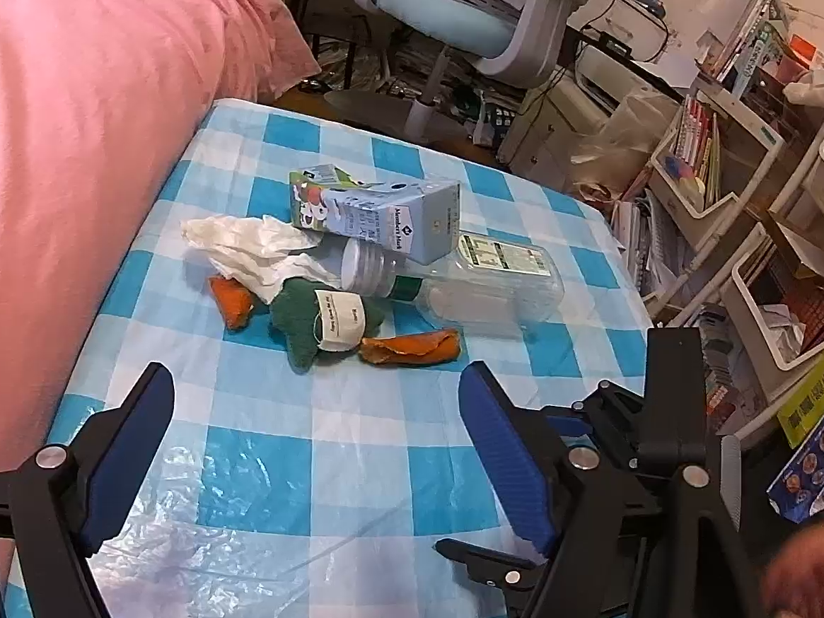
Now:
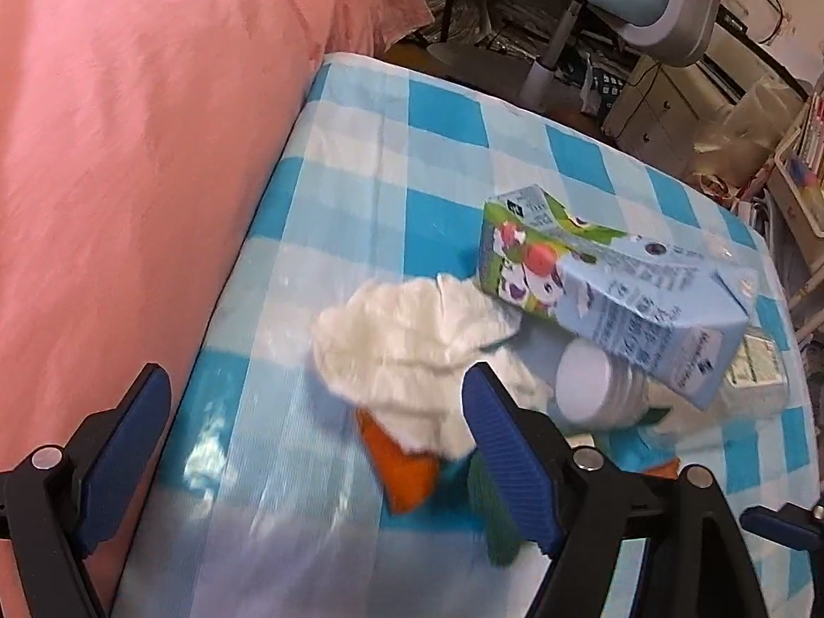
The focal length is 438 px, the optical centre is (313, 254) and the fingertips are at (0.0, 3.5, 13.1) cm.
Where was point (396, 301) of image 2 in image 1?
[232, 223]
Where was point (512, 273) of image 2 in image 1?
[304, 209]
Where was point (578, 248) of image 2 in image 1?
[339, 188]
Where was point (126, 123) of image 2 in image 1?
[91, 134]
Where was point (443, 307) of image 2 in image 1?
[263, 229]
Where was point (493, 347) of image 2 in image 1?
[296, 251]
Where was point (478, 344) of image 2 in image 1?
[285, 248]
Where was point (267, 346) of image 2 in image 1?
[163, 249]
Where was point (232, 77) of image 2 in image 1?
[149, 114]
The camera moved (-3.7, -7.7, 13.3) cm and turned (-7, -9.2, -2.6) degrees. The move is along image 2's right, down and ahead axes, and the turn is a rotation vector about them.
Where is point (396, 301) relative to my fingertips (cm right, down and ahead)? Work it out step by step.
Same point in image 1: (232, 223)
Lens distortion: small
With the camera's turn undone = (232, 223) rotated by (7, 9.2, 2.6) degrees = (305, 167)
Disparity in y = 167 - 301 = -134 px
Pixels from centre = 167 - 254 = -87 px
Depth = (focal length * move down - pixels from centre * move ahead) / disparity = (438 * (-7.7) - (-87) * 13.3) / (-134) = (-3372.6 - (-1157.1)) / (-134) = -2215.5 / (-134) = 16.5 cm
Right of the camera = (x - centre x) * depth / focal length = (396 - 313) * 16.5 / 438 = 3.1 cm
Down from the camera = (y - centre y) * depth / focal length = (301 - 254) * 16.5 / 438 = 1.8 cm
Offset = (right, down, depth) - fingertips = (3.1, 1.8, 16.5) - (0.0, 3.5, 13.1) = (3.1, -1.7, 3.4) cm
Would closing now pinch that exact spot? no
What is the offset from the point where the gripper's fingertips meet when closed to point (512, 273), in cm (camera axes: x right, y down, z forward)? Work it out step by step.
Same point in image 1: (304, 209)
Lens distortion: too large to triangulate
Depth by eye ~ 16.8 cm
Right of the camera ~ 8.2 cm
Down from the camera ~ 0.8 cm
Offset = (right, down, depth) - fingertips = (8.2, 0.8, 16.8) - (0.0, 3.5, 13.1) = (8.2, -2.7, 3.7) cm
Would closing now pinch that exact spot? no
